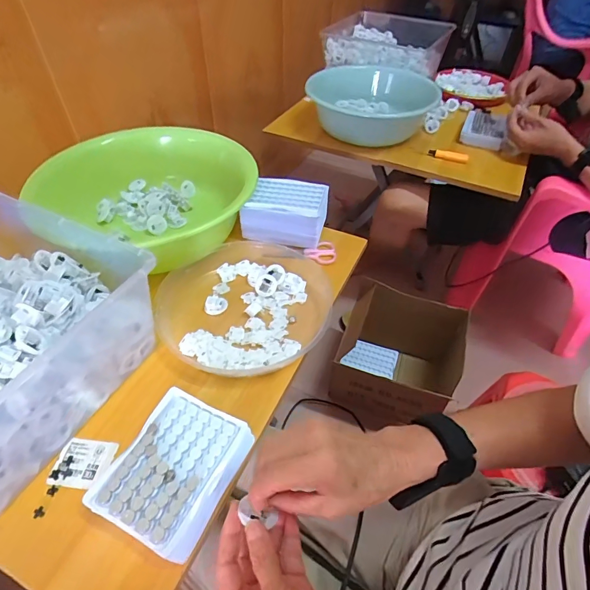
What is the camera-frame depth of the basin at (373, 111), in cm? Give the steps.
Edges: (304, 85), (441, 99)
Physical size across the view ~ 33.4 cm
Apparent size = sqrt((441 - 304)**2 + (99 - 85)**2) = 138 px
Focal length ~ 390 px
Depth = focal length * physical size / apparent size = 390 * 33.4 / 138 = 94.4 cm
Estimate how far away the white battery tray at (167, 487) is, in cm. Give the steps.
Edges: (216, 409), (131, 536)
Physical size across the view ~ 15.2 cm
Apparent size = sqrt((216 - 131)**2 + (536 - 409)**2) = 153 px
Depth = focal length * physical size / apparent size = 390 * 15.2 / 153 = 38.7 cm
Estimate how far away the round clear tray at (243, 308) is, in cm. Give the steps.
Edges: (153, 308), (331, 308)
Physical size across the view ~ 25.1 cm
Apparent size = 331 - 153 = 178 px
Depth = focal length * physical size / apparent size = 390 * 25.1 / 178 = 55.0 cm
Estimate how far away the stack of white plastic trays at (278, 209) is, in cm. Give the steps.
Edges: (239, 213), (327, 213)
Physical size across the view ~ 14.7 cm
Apparent size = 327 - 239 = 88 px
Depth = focal length * physical size / apparent size = 390 * 14.7 / 88 = 65.1 cm
